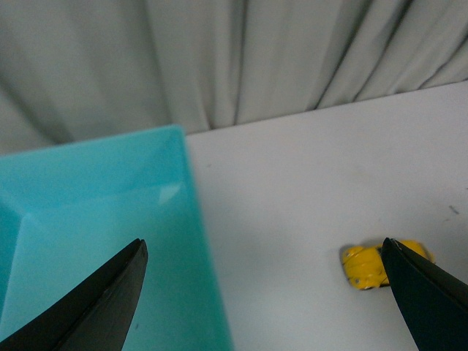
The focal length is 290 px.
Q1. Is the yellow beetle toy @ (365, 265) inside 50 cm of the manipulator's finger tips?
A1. Yes

